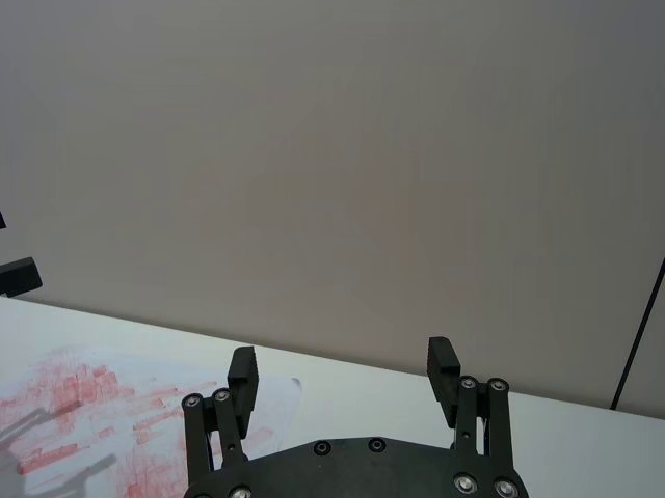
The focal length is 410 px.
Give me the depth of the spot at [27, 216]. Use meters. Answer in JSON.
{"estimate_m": 0.493}
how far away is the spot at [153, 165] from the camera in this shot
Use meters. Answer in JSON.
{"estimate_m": 0.422}
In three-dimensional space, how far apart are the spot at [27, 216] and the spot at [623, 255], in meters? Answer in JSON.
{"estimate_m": 0.629}
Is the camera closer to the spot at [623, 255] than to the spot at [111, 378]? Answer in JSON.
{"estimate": true}
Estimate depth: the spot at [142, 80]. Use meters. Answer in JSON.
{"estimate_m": 0.386}
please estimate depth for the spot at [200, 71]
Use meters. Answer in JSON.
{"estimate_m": 0.366}
